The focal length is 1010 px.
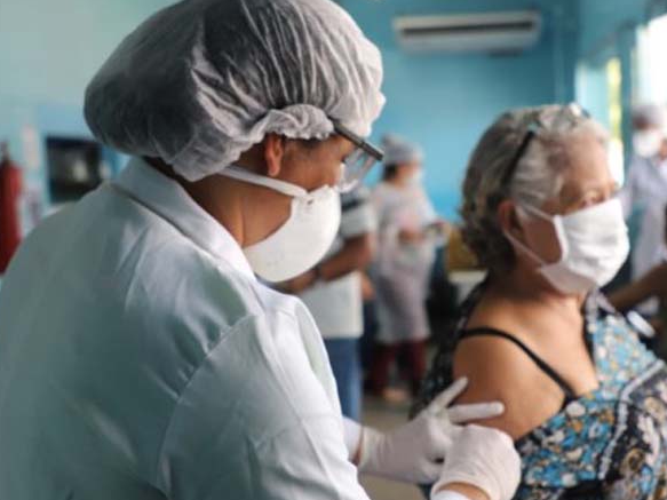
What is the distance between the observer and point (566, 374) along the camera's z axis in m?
1.30

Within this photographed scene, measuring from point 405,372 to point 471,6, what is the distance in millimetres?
4292

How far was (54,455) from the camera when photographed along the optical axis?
84 centimetres

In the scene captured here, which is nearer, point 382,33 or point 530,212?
point 530,212

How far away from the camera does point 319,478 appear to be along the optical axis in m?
0.77

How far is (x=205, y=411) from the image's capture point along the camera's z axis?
2.52 feet

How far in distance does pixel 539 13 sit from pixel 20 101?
4.98 meters

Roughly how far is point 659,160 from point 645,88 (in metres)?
0.94

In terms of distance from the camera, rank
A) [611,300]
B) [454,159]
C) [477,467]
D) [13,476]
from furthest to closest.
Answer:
[454,159] → [611,300] → [477,467] → [13,476]

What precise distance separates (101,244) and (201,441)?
0.69ft

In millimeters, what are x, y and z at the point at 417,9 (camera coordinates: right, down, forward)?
(745, -2136, 8966)

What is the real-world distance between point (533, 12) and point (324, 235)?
7829 millimetres

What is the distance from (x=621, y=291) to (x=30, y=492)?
2.73m

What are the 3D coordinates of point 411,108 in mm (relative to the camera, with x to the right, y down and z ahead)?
(699, -1270, 9016)

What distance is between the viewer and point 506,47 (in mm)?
8664

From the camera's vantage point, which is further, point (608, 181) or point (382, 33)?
point (382, 33)

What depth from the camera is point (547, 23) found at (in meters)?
8.84

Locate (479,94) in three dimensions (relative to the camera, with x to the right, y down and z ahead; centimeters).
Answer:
(131, -139, 897)

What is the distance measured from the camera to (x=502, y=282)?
4.73ft

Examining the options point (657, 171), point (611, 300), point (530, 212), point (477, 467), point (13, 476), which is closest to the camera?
point (13, 476)

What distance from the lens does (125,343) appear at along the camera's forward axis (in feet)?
2.64

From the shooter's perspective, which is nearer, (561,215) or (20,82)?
(561,215)

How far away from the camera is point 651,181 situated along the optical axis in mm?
5159
